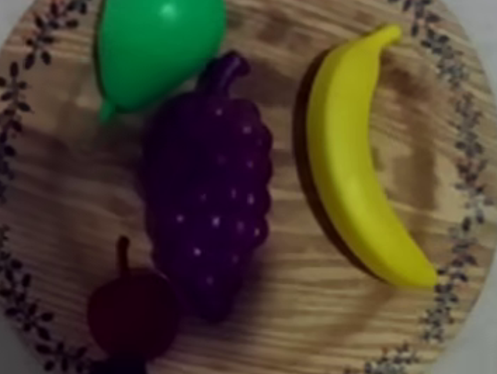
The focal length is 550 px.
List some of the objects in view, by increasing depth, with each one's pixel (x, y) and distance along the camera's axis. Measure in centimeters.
1. purple toy grape bunch: [207, 166]; 25.2 cm
2. red toy cherry: [134, 315]; 26.0 cm
3. yellow toy banana: [350, 190]; 28.3 cm

